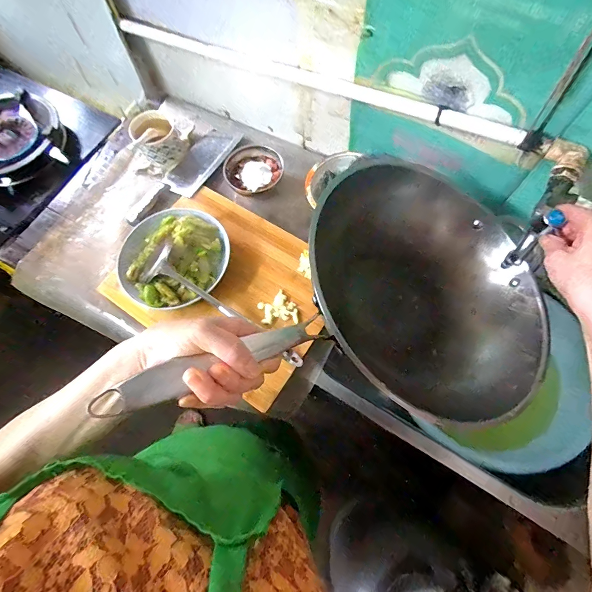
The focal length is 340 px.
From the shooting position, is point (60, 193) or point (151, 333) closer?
point (151, 333)

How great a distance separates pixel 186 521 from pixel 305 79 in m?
0.66

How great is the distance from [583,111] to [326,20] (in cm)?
35.7

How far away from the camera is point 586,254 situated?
30.5cm

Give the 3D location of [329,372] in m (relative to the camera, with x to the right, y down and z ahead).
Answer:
(0.067, 0.152, 0.674)

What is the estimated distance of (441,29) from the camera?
1.345ft

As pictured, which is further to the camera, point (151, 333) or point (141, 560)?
point (151, 333)

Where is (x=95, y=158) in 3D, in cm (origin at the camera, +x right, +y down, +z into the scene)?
(-43.8, -29.9, 73.9)

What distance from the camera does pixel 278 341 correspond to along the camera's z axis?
31.1 centimetres

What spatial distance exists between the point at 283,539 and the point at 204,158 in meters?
0.67

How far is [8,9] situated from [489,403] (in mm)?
1119

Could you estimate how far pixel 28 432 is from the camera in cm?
28.9

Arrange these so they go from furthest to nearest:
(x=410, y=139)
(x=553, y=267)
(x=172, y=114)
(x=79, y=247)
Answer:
1. (x=172, y=114)
2. (x=79, y=247)
3. (x=410, y=139)
4. (x=553, y=267)

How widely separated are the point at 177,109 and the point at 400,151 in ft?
1.74

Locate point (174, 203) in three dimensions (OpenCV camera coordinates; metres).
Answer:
(-0.237, -0.180, 0.658)

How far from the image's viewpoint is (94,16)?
80.9cm

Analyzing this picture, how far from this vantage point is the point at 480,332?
462mm

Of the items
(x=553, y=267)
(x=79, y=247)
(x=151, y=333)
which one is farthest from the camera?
(x=79, y=247)

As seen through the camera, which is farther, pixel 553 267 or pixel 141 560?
pixel 553 267

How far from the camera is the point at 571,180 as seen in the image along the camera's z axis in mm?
411

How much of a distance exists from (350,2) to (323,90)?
0.442ft

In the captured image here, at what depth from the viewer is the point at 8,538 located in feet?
0.63

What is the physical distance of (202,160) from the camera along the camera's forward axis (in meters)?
0.70
